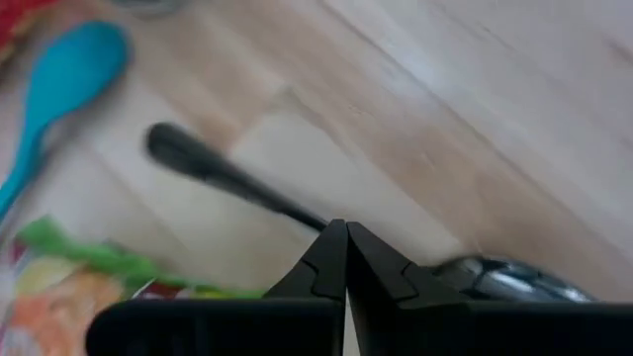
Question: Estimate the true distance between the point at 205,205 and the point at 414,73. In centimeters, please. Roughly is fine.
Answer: About 11 centimeters.

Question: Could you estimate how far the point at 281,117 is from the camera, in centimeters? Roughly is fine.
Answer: About 14 centimeters.

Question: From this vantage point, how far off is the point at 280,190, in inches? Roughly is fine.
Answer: About 5 inches.

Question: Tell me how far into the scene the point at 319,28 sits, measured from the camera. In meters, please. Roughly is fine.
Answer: About 0.13 meters.

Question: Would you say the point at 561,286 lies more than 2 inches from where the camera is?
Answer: Yep.

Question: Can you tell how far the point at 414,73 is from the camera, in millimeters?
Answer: About 127 millimeters.

